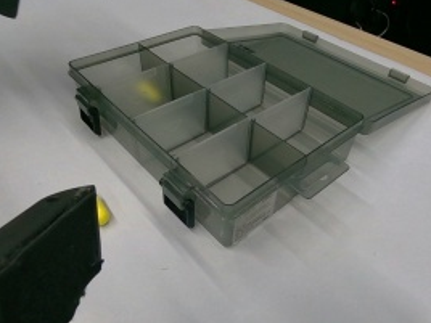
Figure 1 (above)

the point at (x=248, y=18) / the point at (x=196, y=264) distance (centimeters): 37.4
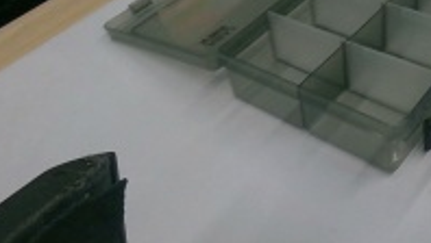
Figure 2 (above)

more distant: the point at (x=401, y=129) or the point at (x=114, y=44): point at (x=114, y=44)
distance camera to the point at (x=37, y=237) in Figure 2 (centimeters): 6.8
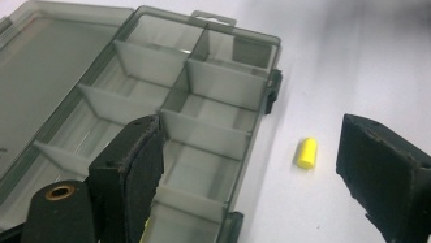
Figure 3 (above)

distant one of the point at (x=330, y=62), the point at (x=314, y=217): point at (x=330, y=62)
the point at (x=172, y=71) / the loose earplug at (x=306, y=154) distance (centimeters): 12.6
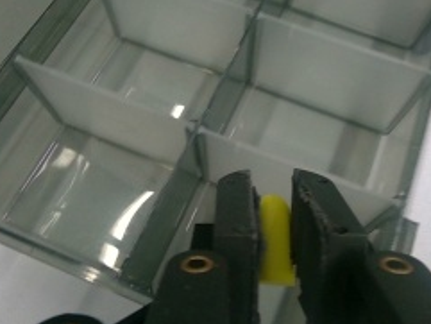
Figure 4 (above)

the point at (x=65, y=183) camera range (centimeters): 15.5
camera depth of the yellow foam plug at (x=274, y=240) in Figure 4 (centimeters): 8.8
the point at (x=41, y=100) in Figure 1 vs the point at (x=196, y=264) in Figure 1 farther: point at (x=41, y=100) in Figure 1
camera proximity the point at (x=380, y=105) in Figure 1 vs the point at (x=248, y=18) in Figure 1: point at (x=380, y=105) in Figure 1
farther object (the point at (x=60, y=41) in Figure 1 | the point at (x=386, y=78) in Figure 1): point at (x=60, y=41) in Figure 1
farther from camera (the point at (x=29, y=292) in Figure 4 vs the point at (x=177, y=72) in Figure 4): point at (x=177, y=72) in Figure 4
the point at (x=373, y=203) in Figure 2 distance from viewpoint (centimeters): 25.3
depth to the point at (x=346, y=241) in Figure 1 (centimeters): 21.3
